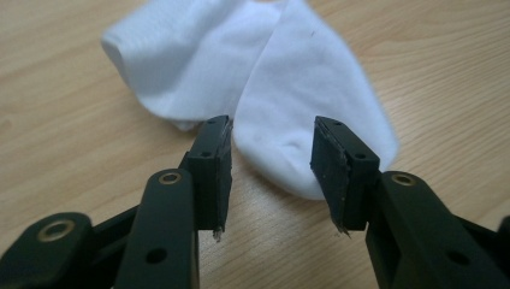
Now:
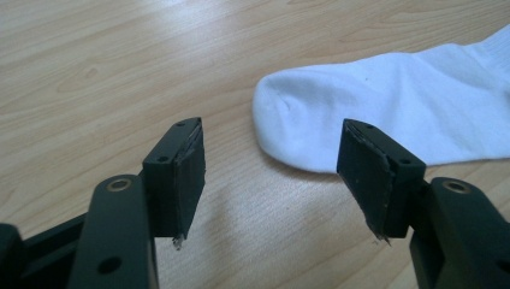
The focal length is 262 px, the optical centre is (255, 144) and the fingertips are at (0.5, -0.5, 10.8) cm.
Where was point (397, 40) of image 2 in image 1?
[380, 80]
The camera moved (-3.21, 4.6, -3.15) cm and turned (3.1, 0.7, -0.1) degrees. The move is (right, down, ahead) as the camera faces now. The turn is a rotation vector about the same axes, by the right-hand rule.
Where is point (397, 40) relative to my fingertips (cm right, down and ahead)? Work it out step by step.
Match in image 1: (380, 80)
Lens distortion: small
Without the rotation = (380, 80) rotated by (-3.1, -0.7, 0.1) degrees = (375, 95)
Disparity in y = 95 - 40 = 55 px
Pixels from centre = 95 - 144 = -49 px
Depth = (focal length · move down - pixels from centre · move ahead) / disparity = (262 · 4.6 - (-49) · (-3.15)) / 55 = (1205.2 - 154.35) / 55 = 1050.85 / 55 = 19.1 cm
Right of the camera ≈ 10.5 cm
Down from the camera ≈ -7.7 cm
Offset = (right, down, depth) - fingertips = (10.5, -7.7, 19.1) - (0.5, -0.5, 10.8) = (10.0, -7.2, 8.3) cm
Would closing now pinch that exact spot? no
